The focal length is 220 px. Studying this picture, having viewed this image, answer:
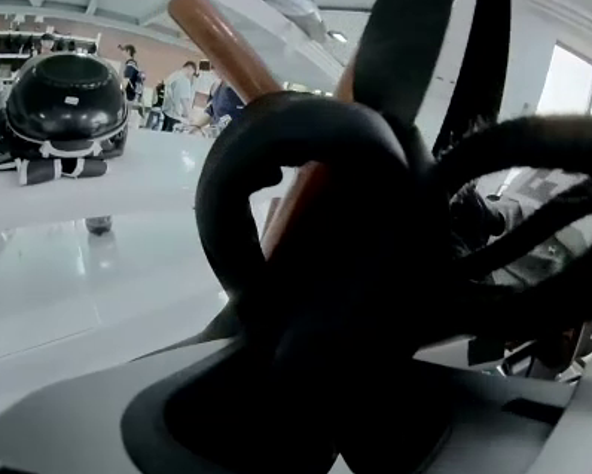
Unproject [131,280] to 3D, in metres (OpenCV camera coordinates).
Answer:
(-0.581, 0.156, 0.681)

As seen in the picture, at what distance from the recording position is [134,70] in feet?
9.05

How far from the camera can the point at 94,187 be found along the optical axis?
0.35 metres

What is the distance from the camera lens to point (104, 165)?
0.38 meters

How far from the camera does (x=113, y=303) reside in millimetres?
583

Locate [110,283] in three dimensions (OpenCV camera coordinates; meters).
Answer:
(-0.635, 0.162, 0.631)

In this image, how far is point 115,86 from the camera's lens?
15.67 inches

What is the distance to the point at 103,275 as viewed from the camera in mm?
635

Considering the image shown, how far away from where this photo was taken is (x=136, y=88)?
2.99m

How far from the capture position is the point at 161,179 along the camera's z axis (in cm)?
47.7

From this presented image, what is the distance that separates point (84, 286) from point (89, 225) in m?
0.30

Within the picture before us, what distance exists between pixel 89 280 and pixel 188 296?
0.36 m

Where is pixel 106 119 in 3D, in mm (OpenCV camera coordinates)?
(-430, -269, 381)

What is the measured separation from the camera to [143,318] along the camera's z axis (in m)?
0.60
